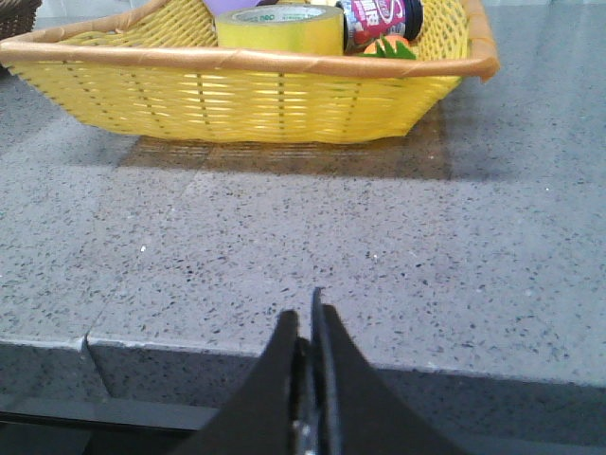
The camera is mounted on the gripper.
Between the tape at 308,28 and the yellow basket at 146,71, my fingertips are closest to the yellow basket.
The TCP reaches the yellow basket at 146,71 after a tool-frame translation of 9.1 cm to the left, 5.5 cm up and 17.7 cm forward.
